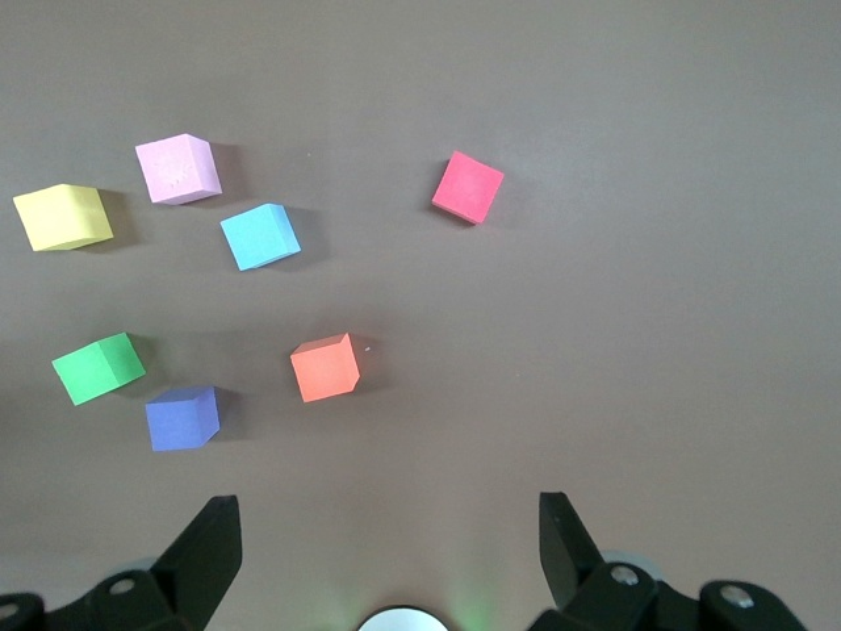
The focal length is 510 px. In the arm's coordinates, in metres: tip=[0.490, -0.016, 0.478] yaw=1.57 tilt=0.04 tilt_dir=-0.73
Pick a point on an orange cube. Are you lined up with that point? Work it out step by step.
Orange cube: at (325, 367)
Going straight down, the gripper lands at: (422, 308)
Error right in the picture ≈ -0.113 m
Error up in the picture ≈ -0.059 m
Picture right, in the arm's axes = (cos(yaw), sin(yaw)) = (cos(1.57), sin(1.57)) = (0.001, 1.000)
Picture up, in the arm's axes = (-sin(yaw), cos(yaw)) = (-1.000, 0.001)
Move = error right * picture right + error up * picture up = -0.113 * (0.001, 1.000) + (-0.059) * (-1.000, 0.001) = (0.059, -0.113) m
Goal = tip + move = (0.490, -0.016) + (0.059, -0.113) = (0.549, -0.129) m
Length of the move = sqrt(0.059^2 + (-0.113)^2) = 0.127 m
Lined up (within 0.02 m)? 0.127 >= 0.02, so no
